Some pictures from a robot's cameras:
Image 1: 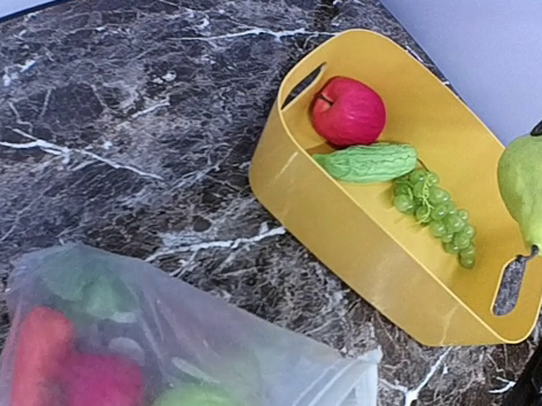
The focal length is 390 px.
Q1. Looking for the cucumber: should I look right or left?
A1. Right

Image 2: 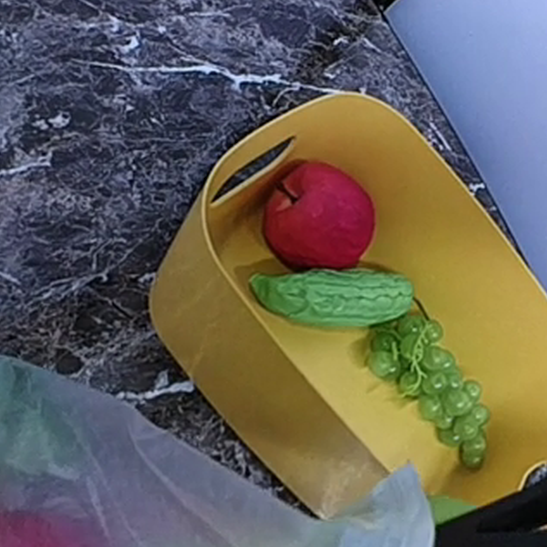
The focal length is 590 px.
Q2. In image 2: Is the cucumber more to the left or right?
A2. Right

